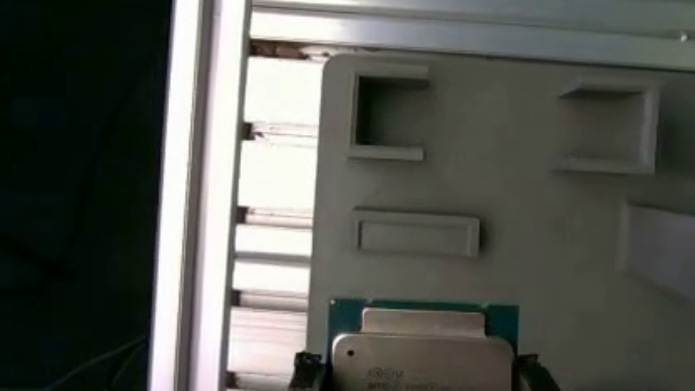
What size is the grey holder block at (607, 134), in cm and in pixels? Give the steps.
Actual size ≈ 3.7 cm
Opposite edges: (605, 172), (611, 78)
Size in the image = √((611 - 605)² + (172 - 78)²) = 94 px
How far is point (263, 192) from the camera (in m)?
0.313
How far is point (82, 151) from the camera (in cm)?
114.8
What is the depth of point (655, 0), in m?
0.308
